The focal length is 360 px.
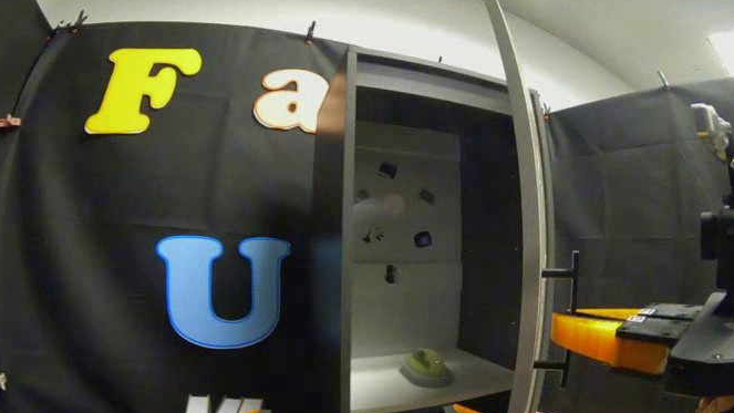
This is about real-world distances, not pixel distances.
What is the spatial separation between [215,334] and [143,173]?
481 mm

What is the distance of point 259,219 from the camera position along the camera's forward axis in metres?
0.85

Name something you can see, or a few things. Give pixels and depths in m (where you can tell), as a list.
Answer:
- shelf [409, 393]: 0.514 m
- cabinet door [531, 209]

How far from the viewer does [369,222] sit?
819 mm

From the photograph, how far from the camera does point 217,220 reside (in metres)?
0.80

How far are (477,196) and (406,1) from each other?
109.6cm

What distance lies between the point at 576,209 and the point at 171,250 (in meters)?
1.40

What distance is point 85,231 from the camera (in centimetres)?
63.2

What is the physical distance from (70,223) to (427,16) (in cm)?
152.9

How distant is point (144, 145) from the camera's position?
73.7 centimetres

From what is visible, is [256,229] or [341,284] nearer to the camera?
[341,284]

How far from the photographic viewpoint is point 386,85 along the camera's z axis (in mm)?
593

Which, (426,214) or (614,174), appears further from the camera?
(614,174)

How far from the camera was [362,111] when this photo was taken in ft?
2.46

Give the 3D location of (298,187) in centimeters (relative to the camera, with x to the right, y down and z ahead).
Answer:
(-17.9, -5.8, 91.5)

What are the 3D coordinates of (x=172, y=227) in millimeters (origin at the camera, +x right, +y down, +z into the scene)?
(-460, 45, 746)

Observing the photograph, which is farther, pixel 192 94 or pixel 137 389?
pixel 192 94

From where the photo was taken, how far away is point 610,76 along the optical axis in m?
1.75
